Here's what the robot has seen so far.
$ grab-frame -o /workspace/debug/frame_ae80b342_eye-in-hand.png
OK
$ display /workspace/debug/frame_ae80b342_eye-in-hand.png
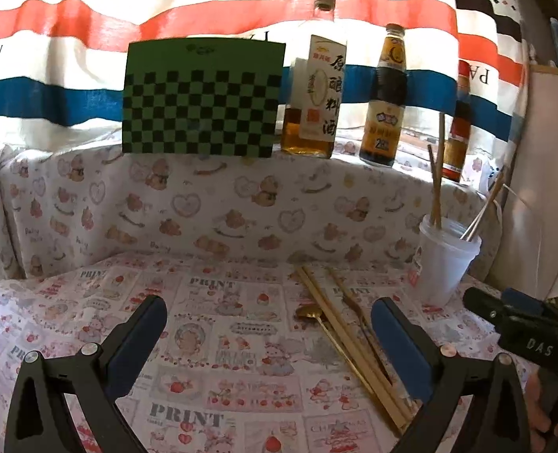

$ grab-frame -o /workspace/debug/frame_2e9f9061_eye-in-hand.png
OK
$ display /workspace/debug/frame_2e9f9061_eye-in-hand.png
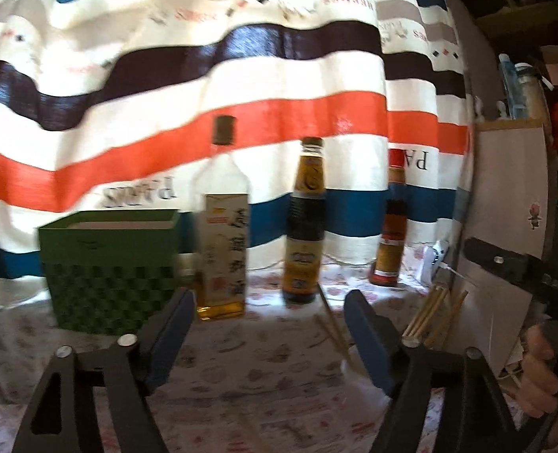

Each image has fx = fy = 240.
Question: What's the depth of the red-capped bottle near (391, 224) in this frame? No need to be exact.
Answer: Approximately 41 cm.

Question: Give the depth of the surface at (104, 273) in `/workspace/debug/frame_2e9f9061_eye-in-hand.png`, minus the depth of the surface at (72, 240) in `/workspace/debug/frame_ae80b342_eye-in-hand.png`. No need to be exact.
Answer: -7 cm.

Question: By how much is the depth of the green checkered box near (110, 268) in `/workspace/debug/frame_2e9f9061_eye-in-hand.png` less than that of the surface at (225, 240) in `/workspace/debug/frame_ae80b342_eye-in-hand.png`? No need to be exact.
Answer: 10 cm.

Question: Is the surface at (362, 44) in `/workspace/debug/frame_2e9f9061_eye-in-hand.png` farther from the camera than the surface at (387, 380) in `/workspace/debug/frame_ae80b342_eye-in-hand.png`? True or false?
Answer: True.

